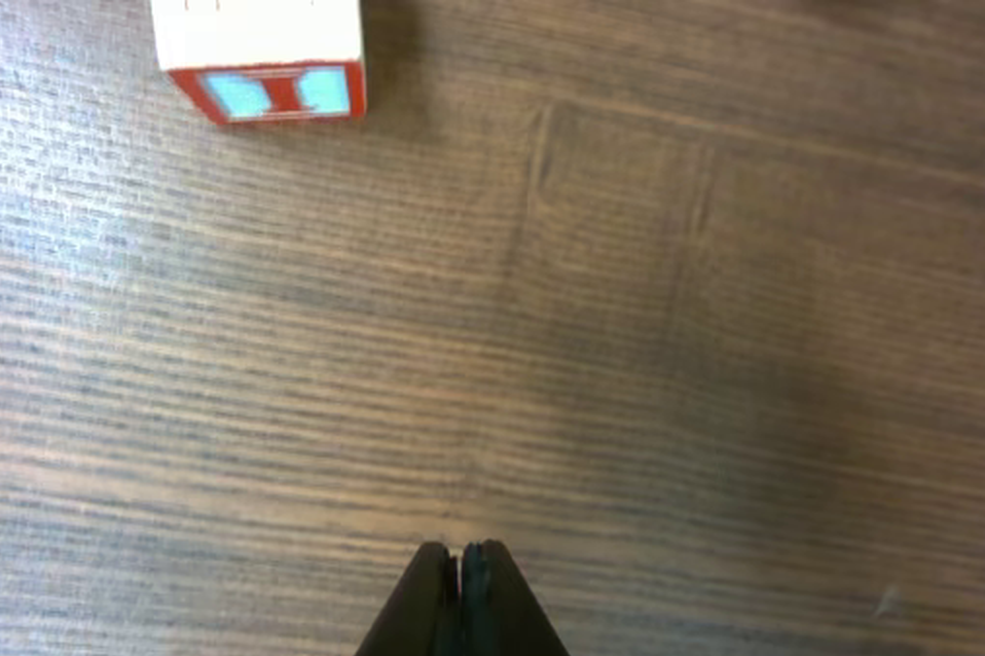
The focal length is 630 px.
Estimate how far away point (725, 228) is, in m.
0.137
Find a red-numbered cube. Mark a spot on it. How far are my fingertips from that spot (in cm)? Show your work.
Where the fingertips would meet: at (461, 576), depth ≈ 9.5 cm
Red-numbered cube: at (263, 57), depth ≈ 9.5 cm
Forward = object depth - fingertip depth = 9.5 - 9.5 = 0.0 cm
Right of the fingertips ≈ -3.0 cm
Down from the fingertips ≈ -7.8 cm
Total distance = sqrt(forward^2 + right^2 + down^2) = sqrt(0.0^2 + (-3.0)^2 + (-7.8)^2) = 8.4 cm
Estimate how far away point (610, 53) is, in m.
0.131
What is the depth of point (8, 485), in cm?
12.0
